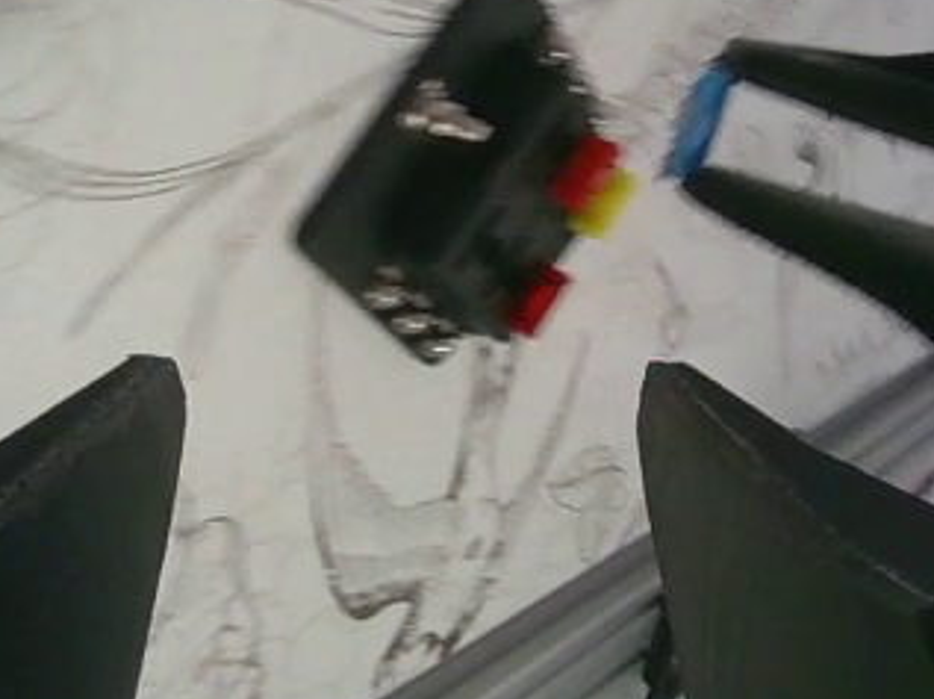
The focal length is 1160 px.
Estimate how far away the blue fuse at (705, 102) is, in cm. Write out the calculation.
Actual size ≈ 2.1 cm
Edge pixels: (678, 177), (721, 61)
Size in pixels = √((721 − 678)² + (177 − 61)²) = 124 px
Depth = focal length × actual size / size in pixels = 1160 × 2.1 / 124 = 19.6 cm
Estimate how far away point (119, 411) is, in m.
0.121
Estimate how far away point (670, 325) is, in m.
0.410
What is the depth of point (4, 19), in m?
0.184
